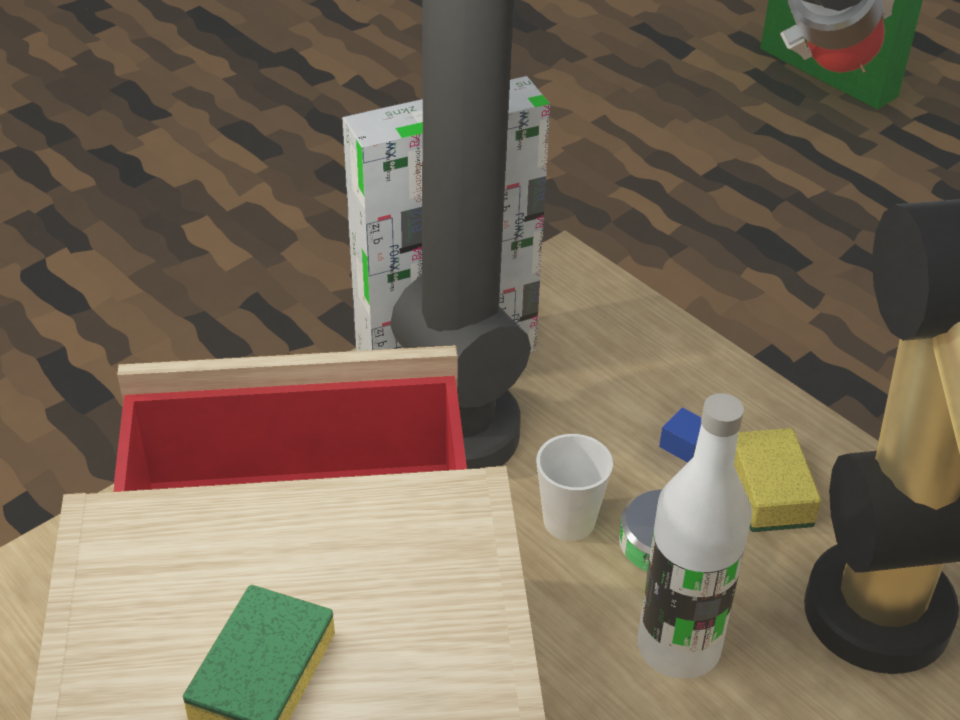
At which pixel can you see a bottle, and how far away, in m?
(697, 551), 1.139 m

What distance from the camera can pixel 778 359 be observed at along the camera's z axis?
2693 millimetres

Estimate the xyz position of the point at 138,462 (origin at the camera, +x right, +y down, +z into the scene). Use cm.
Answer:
(-27.4, 8.2, 114.3)

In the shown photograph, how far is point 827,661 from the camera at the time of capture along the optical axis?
127.3cm

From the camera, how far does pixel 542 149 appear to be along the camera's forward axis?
4.529 ft

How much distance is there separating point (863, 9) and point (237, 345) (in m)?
1.635

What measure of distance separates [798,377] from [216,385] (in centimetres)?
171.4

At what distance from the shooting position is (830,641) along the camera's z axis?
127.0 cm

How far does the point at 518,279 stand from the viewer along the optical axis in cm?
148.2

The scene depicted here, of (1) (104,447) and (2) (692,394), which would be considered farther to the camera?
(1) (104,447)

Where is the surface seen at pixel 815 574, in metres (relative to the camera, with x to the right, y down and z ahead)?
(0.306, 0.196, 1.300)

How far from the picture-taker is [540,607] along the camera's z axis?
4.303 feet

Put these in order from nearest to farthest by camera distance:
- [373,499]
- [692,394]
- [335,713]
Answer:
1. [335,713]
2. [373,499]
3. [692,394]

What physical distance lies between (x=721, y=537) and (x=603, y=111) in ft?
7.499

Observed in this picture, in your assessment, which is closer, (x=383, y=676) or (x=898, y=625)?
(x=383, y=676)

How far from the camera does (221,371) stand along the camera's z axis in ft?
3.724

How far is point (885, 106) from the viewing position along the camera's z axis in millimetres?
3332

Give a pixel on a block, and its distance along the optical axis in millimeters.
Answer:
(681, 434), 1434 millimeters

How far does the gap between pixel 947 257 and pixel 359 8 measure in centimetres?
281.1
